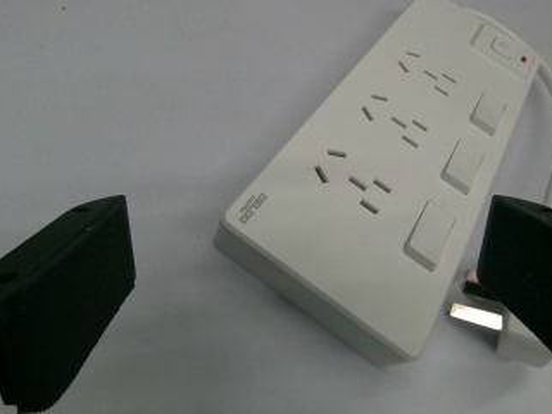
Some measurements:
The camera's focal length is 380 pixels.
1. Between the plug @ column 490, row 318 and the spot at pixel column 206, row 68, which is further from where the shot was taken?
the spot at pixel column 206, row 68
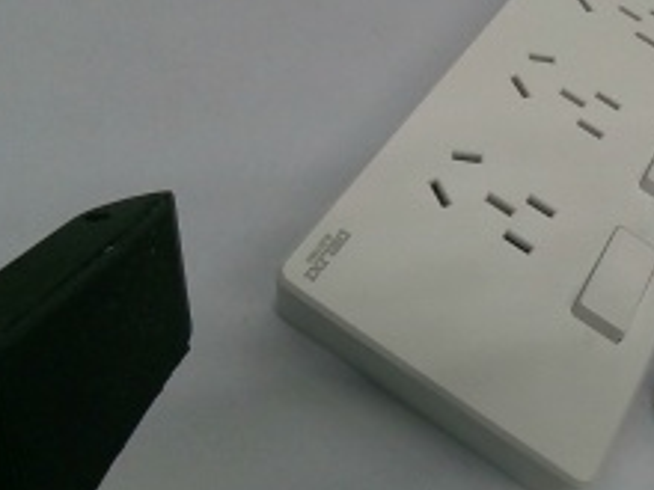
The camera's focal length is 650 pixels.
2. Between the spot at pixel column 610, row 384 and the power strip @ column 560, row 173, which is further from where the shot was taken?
the power strip @ column 560, row 173
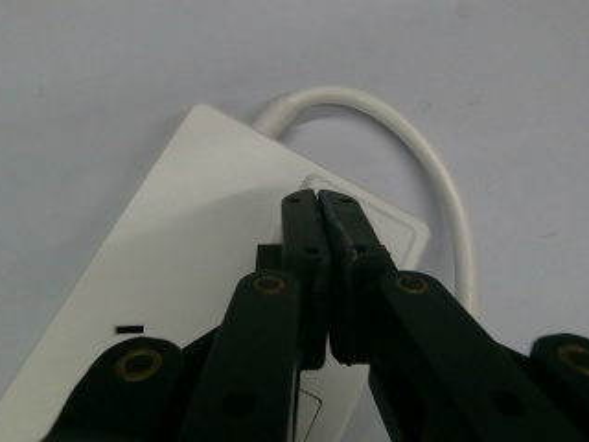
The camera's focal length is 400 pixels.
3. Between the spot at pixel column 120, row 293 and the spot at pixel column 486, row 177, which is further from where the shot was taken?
the spot at pixel column 486, row 177
